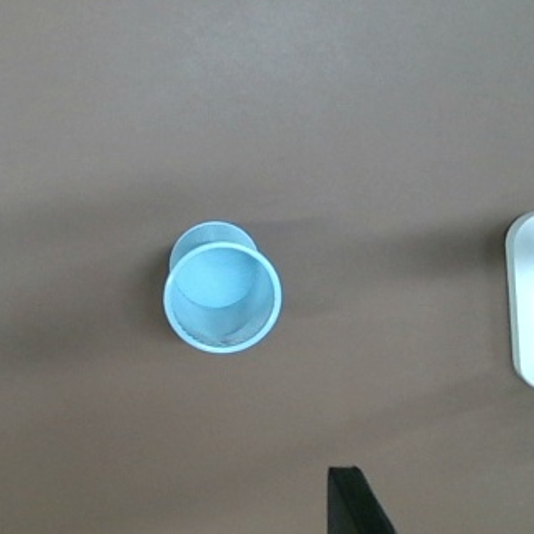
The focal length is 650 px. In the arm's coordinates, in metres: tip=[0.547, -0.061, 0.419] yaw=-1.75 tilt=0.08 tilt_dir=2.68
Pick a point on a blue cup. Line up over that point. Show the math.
Blue cup: at (220, 286)
Where the gripper would land: (175, 222)
Error right in the image: about 0.040 m
Error up in the image: about -0.057 m
Image right, in the arm's axes = (cos(yaw), sin(yaw)) = (cos(-1.75), sin(-1.75)) = (-0.178, -0.984)
Image up, in the arm's axes = (-sin(yaw), cos(yaw)) = (0.984, -0.178)
Move = error right * image right + error up * image up = 0.040 * (-0.178, -0.984) + (-0.057) * (0.984, -0.178) = (-0.063, -0.029) m
New position = tip + move = (0.547, -0.061) + (-0.063, -0.029) = (0.484, -0.090) m
Length of the move = sqrt((-0.063)^2 + (-0.029)^2) = 0.069 m
Lined up before moving (within 0.02 m)? 0.069 >= 0.02, so no
